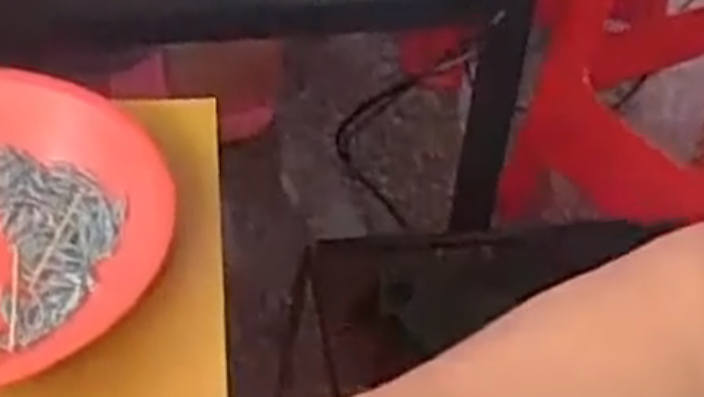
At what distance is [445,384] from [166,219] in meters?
0.171

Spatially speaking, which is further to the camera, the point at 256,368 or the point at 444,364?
the point at 256,368

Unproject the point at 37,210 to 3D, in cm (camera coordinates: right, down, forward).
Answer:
(-13.4, 0.5, 48.0)

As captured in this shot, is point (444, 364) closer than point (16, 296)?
Yes

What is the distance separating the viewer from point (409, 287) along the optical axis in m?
0.718

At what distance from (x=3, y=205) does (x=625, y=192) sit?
989 mm

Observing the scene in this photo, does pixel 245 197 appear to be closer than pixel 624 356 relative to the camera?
No

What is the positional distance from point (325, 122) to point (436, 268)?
0.693 metres

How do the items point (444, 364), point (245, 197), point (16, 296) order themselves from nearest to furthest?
point (444, 364) → point (16, 296) → point (245, 197)

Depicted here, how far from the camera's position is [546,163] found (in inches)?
51.70

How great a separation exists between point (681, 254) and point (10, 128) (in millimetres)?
295

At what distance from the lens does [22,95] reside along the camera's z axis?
0.512 m

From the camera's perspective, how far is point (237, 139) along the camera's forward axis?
1401 mm

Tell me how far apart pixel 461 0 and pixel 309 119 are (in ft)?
2.129

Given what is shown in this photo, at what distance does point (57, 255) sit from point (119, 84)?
93.1 cm

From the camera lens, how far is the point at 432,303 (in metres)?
0.721

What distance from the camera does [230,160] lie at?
4.599ft

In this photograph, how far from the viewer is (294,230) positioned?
4.720 feet

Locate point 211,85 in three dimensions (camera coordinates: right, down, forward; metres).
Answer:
(-0.166, -0.133, 1.357)

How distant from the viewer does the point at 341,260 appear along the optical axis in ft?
2.385

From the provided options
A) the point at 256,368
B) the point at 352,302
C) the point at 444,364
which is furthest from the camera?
the point at 256,368

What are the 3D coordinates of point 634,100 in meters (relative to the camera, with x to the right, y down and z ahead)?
(0.335, -0.115, 1.428)

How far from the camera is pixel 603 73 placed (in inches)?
52.80
